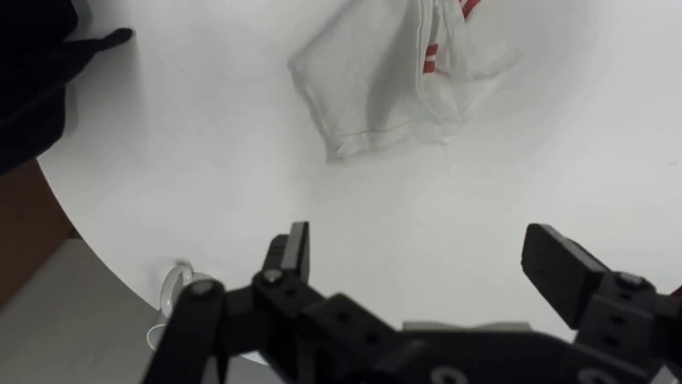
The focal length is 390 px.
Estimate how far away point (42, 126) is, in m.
0.377
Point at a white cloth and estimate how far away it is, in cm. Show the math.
Position in the image: (384, 105)
Edges: (299, 86), (514, 51)
Span in the image = sqrt((514 - 299)^2 + (86 - 51)^2) = 218 px
True span: about 22.7 cm
Distance = focal length * true span / span in the image = 390 * 22.7 / 218 = 40.6 cm
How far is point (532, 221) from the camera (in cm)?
51.1
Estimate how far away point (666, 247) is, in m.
0.523
